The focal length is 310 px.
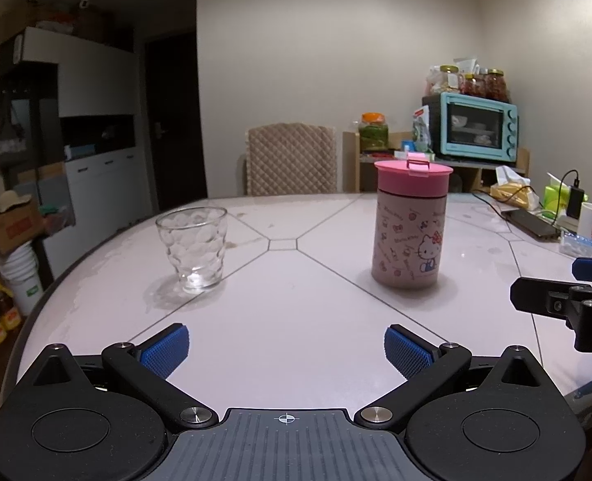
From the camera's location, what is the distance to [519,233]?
49.2cm

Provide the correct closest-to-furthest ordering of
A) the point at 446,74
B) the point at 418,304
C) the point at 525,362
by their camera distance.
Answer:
the point at 525,362
the point at 418,304
the point at 446,74

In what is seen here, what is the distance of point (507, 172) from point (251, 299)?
2.686 ft

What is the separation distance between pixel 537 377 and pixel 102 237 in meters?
2.674

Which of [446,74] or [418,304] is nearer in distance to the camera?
[418,304]

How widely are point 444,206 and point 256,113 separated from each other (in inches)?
51.83

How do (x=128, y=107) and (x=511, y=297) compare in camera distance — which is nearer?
(x=511, y=297)

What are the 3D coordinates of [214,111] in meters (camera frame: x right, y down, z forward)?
(-0.410, -0.661, 1.433)

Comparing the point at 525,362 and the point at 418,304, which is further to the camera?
the point at 418,304

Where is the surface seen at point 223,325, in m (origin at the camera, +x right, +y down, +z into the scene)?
(-0.069, 0.082, 0.283)

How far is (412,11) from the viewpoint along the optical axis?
1.197m

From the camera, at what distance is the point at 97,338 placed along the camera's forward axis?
25.3 centimetres

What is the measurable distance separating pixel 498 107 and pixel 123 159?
9.527 feet

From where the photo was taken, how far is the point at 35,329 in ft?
0.836

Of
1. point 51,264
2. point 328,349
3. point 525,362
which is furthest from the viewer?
point 51,264

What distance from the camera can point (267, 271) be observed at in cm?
39.3

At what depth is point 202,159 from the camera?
9.427ft

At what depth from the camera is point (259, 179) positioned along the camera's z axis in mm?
1383

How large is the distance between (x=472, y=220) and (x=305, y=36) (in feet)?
4.072

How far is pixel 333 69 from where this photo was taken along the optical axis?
4.390 feet

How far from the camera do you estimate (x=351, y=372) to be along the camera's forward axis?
0.222 metres

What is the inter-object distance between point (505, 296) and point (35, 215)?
7.374 feet

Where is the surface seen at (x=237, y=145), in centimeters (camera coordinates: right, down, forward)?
(-29.4, -48.4, 149.1)
